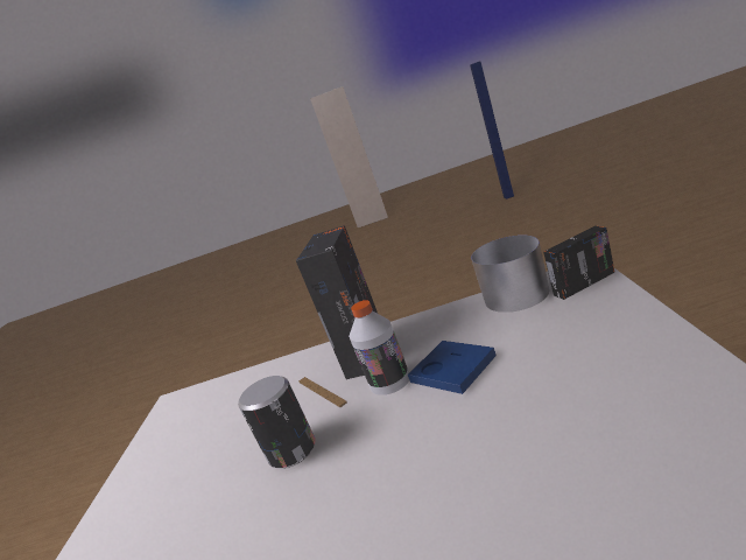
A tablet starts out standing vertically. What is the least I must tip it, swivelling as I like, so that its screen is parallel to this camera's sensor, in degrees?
20
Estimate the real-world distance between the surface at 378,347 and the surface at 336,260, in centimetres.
15
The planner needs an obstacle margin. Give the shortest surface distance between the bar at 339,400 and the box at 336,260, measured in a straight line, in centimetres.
4
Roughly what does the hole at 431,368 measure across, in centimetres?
3
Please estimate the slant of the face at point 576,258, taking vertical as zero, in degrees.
0
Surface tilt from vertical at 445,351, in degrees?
90
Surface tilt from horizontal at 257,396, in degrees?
0
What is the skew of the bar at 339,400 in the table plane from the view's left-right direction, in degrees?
53
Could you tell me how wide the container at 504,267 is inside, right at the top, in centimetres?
12
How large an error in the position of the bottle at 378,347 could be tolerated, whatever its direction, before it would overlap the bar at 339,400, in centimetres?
4
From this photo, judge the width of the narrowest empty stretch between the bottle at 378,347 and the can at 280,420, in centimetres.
11
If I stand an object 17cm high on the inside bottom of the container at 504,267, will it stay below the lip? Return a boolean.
False
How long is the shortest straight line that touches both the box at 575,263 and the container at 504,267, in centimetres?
1
